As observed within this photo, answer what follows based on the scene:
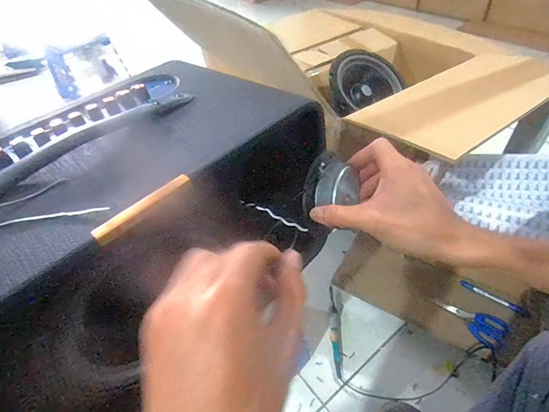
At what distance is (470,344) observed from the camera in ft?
2.08

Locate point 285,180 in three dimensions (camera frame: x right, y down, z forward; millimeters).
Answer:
(12, -29, 372)

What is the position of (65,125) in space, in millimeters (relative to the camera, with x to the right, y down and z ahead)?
(-228, -87, 362)

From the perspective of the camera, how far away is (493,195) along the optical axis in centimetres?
65.9

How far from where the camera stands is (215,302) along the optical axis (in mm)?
155

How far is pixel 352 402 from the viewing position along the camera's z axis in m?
0.65

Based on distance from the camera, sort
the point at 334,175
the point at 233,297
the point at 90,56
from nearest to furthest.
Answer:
1. the point at 233,297
2. the point at 334,175
3. the point at 90,56

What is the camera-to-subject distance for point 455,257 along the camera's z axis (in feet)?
0.90

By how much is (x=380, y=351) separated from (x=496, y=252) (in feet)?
1.72

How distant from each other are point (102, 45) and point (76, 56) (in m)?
0.13

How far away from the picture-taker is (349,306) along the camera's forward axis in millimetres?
790

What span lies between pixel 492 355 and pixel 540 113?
0.53 meters

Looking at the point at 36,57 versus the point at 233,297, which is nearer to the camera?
the point at 233,297

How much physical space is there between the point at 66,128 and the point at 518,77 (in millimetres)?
803

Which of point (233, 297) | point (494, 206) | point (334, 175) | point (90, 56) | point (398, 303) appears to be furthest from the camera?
point (90, 56)

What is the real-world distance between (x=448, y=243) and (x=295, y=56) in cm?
75.5

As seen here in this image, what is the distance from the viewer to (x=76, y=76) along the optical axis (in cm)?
138.3

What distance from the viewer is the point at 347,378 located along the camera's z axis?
67.8 centimetres

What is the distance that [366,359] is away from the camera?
701mm

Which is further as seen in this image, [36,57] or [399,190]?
[36,57]

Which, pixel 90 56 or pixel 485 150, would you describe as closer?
pixel 485 150

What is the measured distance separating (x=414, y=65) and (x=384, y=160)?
2.460ft

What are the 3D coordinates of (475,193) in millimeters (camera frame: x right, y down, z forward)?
(415, -26, 677)
